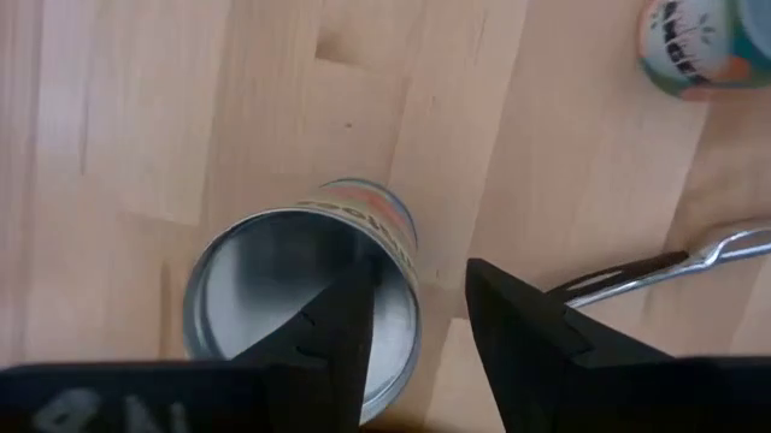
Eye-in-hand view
(1) A horizontal line sweeps down the photo from the top edge. Which of the small can at pixel 705,36 or the metal utensil at pixel 737,241 does it touch first?
Solution: the small can
(2) If the camera turned away from the metal utensil at pixel 737,241 by mistake, from which edge of the view would the metal utensil at pixel 737,241 leave, left or right?
Solution: right
